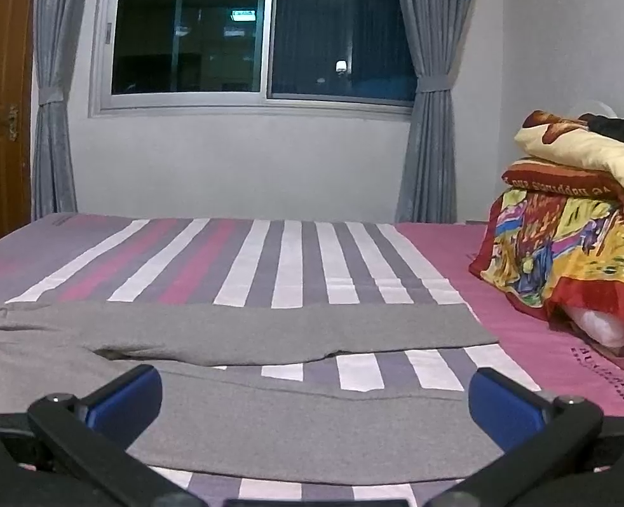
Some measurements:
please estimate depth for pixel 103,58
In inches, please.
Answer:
82.5 inches
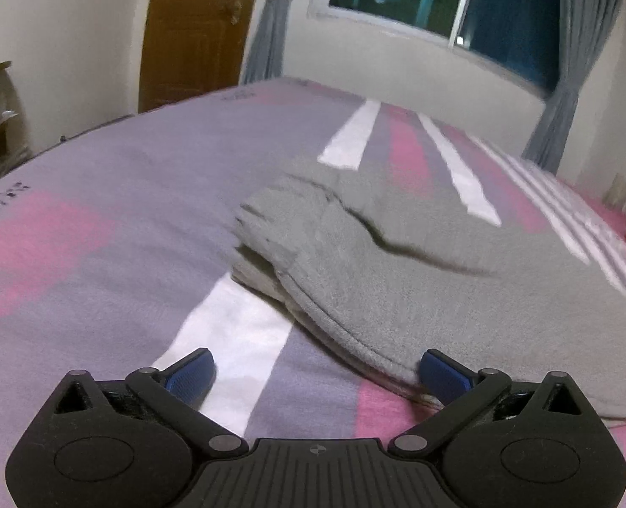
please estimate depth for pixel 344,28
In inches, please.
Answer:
62.2 inches
